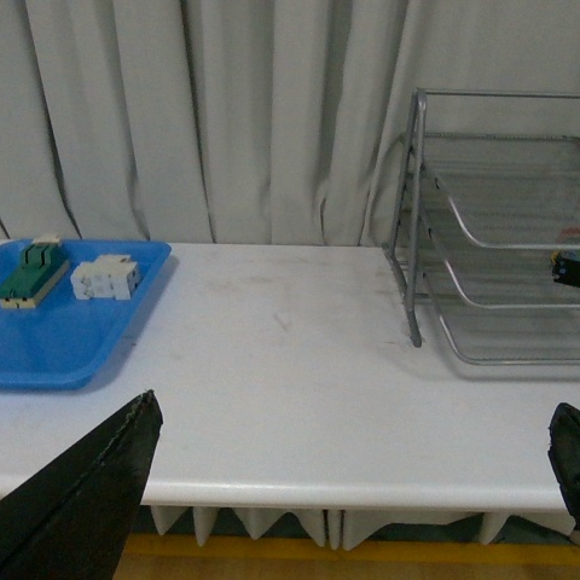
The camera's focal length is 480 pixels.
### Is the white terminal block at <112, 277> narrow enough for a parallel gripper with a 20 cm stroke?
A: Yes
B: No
A

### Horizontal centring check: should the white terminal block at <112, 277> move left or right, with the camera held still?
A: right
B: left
A

